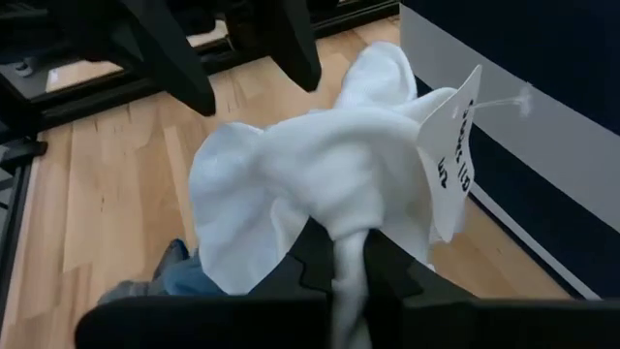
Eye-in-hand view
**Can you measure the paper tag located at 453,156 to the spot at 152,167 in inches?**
The 3D distance between the paper tag located at 453,156 and the spot at 152,167 comes to 16.0 in.

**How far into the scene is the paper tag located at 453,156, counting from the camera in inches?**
From the viewpoint of this photo, the paper tag located at 453,156 is 4.0 in away.

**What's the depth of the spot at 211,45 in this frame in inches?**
The z-distance from the camera to the spot at 211,45 is 21.8 in.

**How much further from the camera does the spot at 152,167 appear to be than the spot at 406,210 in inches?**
Along the depth axis, the spot at 152,167 lies beyond the spot at 406,210 by 12.4 in.

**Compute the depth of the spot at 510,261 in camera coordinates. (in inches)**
From the lens, the spot at 510,261 is about 11.6 in away.

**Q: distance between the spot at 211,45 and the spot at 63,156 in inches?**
As the crow flies, the spot at 211,45 to the spot at 63,156 is 11.5 in.

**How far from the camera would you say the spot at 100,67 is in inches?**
Seen from the camera, the spot at 100,67 lies at a depth of 22.7 in.

